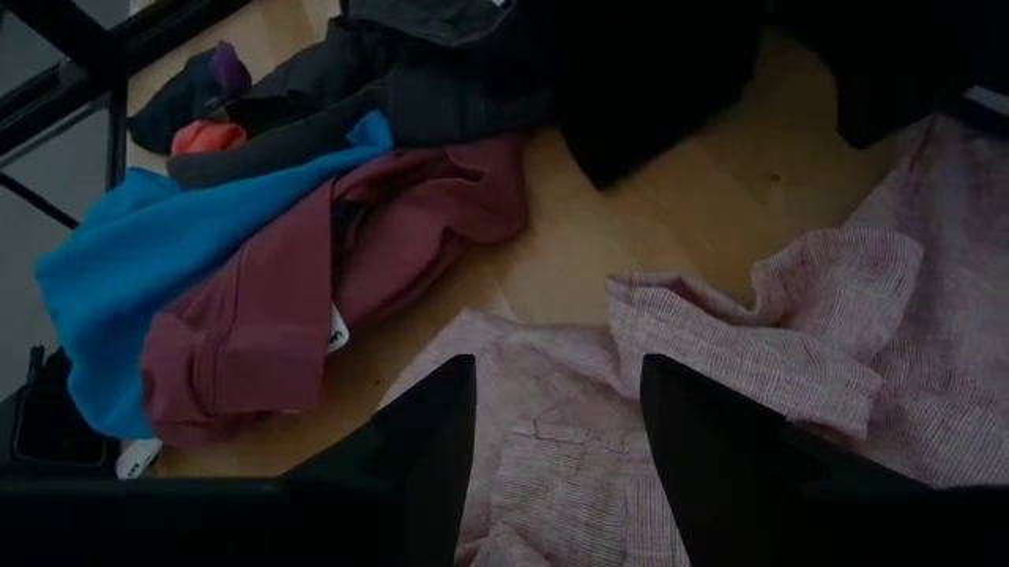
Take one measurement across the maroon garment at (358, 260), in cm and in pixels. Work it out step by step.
Actual size ≈ 23.2 cm
Opposite edges: (153, 427), (513, 135)
Size in the image = √((513 − 153)² + (427 − 135)²) = 464 px
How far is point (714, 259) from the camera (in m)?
0.247
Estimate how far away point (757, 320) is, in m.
0.186
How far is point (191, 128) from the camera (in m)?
0.388
